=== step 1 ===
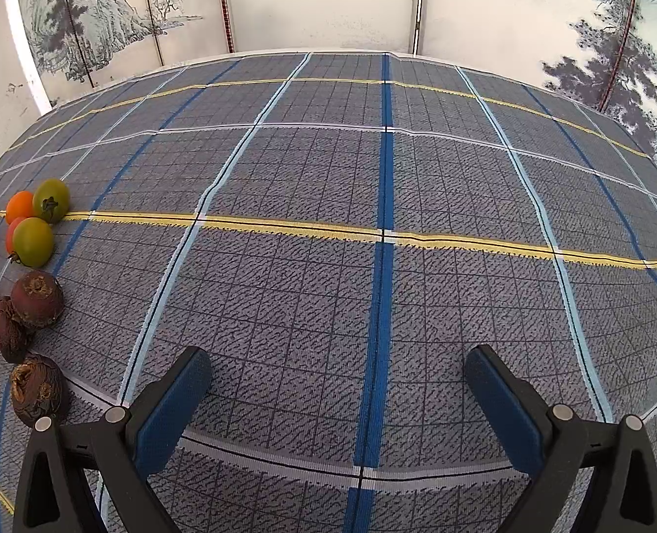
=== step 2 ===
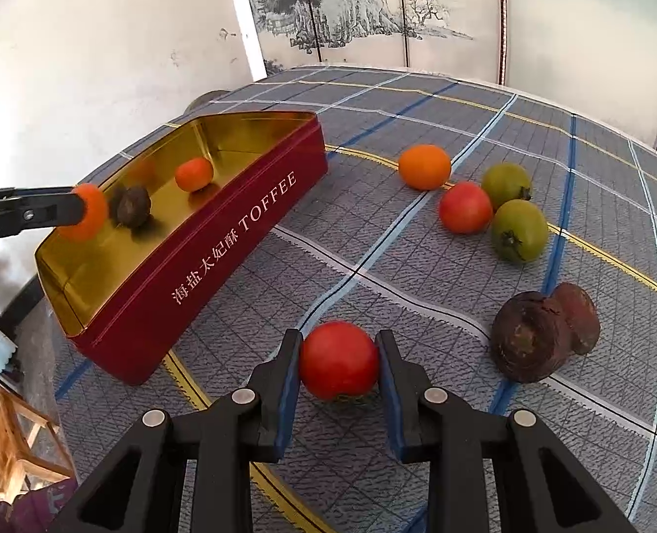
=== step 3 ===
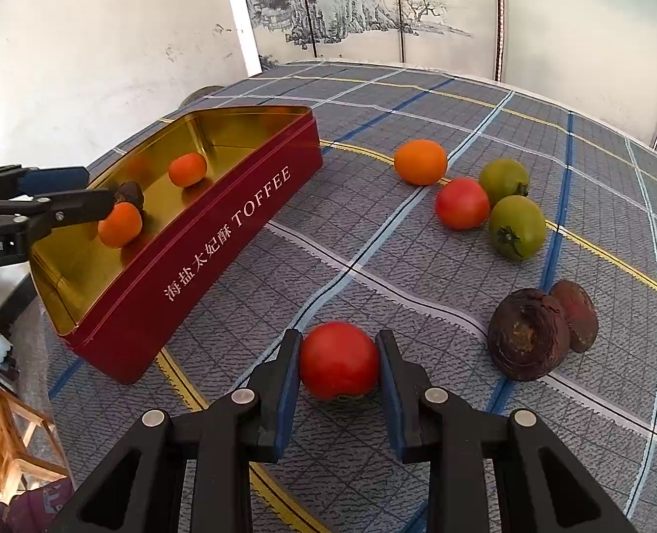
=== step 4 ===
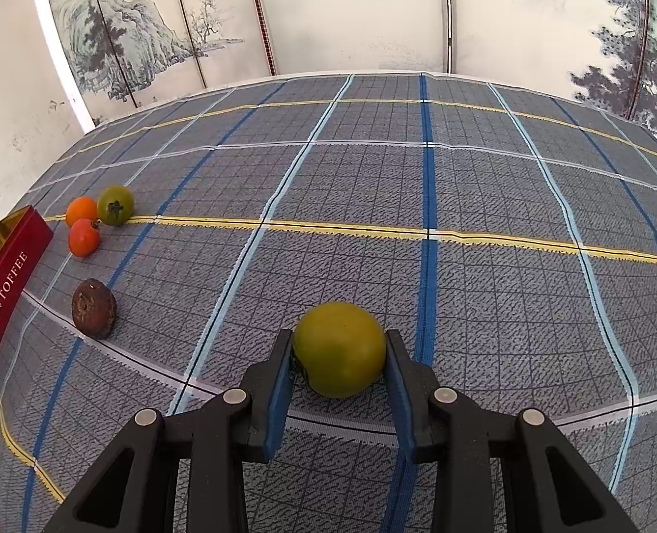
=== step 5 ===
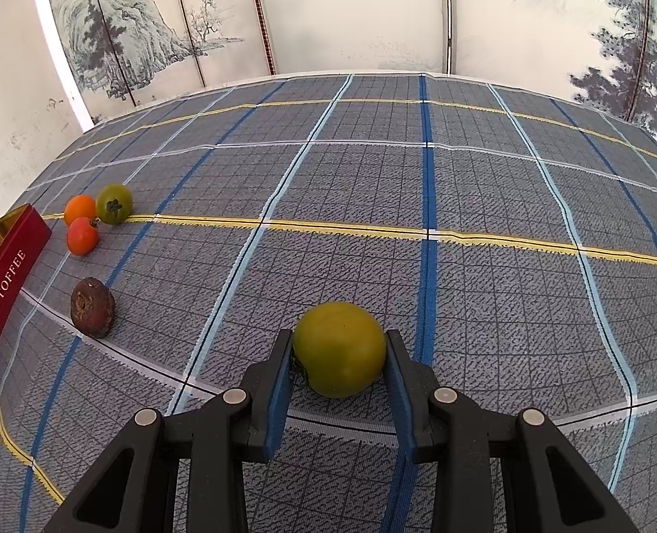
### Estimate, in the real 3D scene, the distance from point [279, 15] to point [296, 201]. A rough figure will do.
Looks like 770 mm.

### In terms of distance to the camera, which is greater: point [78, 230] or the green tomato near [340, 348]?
Point [78, 230] sits farther back.

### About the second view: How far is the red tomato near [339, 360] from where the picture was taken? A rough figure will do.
It's about 101 mm away.

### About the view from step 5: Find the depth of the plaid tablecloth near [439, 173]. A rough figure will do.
Roughly 208 mm.

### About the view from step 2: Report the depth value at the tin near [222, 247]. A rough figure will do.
Its depth is about 175 mm.

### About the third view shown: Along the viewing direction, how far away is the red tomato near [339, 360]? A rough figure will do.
Somewhere near 101 mm.

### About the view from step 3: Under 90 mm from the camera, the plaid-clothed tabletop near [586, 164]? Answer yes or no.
No.

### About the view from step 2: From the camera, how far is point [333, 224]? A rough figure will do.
204 mm or so.

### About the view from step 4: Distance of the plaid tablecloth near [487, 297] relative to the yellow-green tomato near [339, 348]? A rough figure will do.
The distance is about 87 mm.

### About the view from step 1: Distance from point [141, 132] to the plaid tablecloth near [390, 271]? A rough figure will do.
Estimated: 277 mm.

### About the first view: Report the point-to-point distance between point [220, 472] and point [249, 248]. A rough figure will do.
Approximately 106 mm.

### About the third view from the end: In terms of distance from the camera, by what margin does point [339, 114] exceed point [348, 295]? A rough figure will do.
The gap is 172 mm.

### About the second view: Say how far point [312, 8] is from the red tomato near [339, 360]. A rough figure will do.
About 1578 mm, straight-line.

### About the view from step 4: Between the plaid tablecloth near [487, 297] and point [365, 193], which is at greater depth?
I think point [365, 193].

